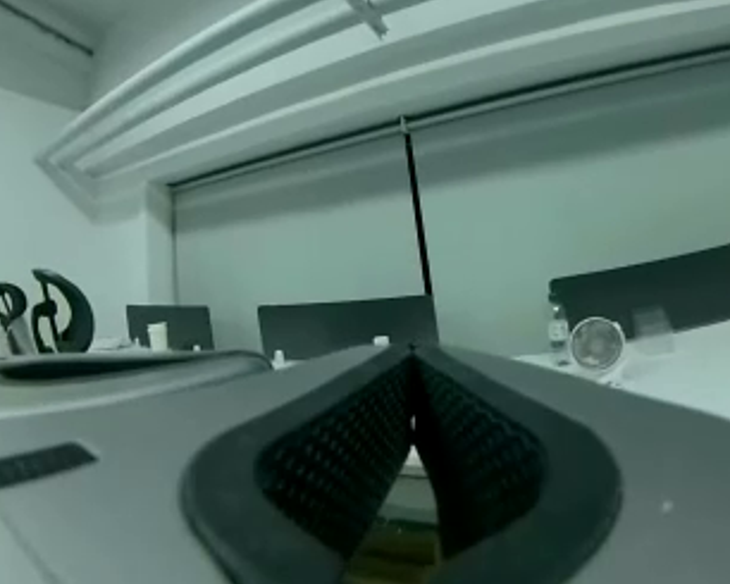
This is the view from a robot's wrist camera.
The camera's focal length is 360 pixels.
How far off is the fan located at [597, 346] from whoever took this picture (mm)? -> 824
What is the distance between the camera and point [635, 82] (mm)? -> 1025
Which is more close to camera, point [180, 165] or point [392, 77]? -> point [392, 77]
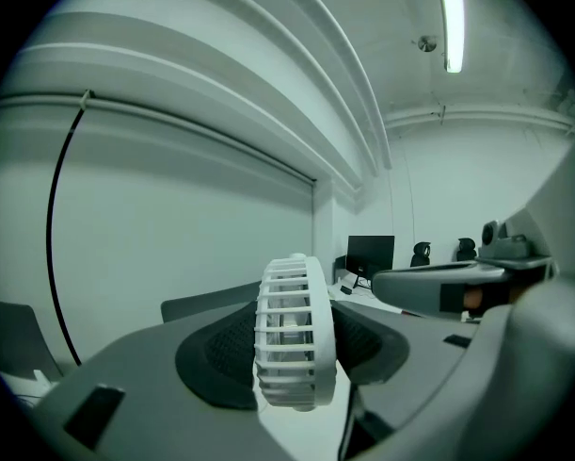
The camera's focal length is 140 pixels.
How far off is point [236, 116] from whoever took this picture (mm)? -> 586
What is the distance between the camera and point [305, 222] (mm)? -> 1300
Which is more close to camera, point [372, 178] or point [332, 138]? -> point [332, 138]
